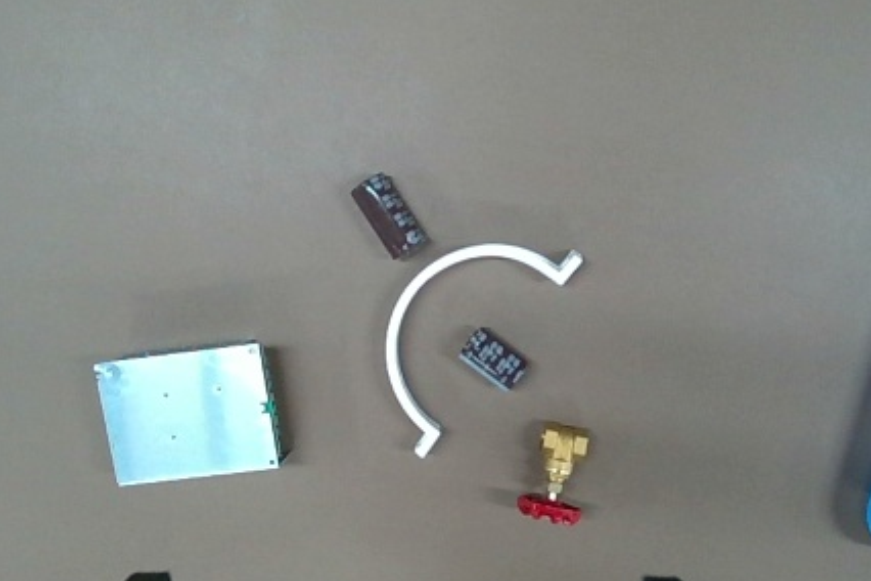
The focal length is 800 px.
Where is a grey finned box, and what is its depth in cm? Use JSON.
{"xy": [189, 414], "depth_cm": 60.4}
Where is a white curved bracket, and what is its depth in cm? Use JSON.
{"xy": [493, 250], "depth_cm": 60.7}
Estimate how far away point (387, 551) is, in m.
0.654
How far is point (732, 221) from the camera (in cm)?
61.2
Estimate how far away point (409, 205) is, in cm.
61.6
